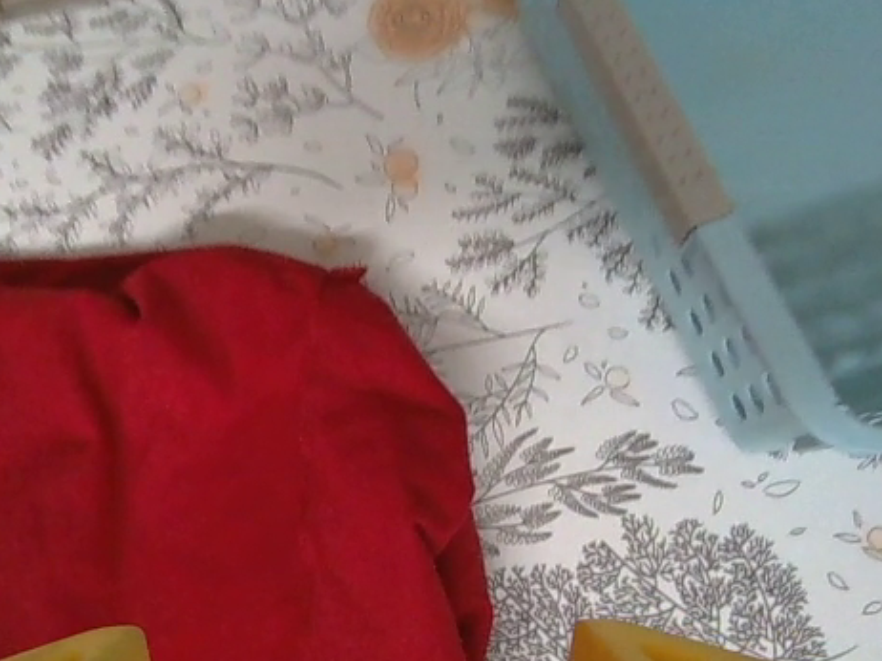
### Left or right: which way does the t-shirt @ <203, 449> travel to reach the light-blue basket @ <751, 69> in this shot?
right

### Which vertical direction in the frame gets the light-blue basket @ <751, 69> over to the t-shirt @ <203, 449>?
down

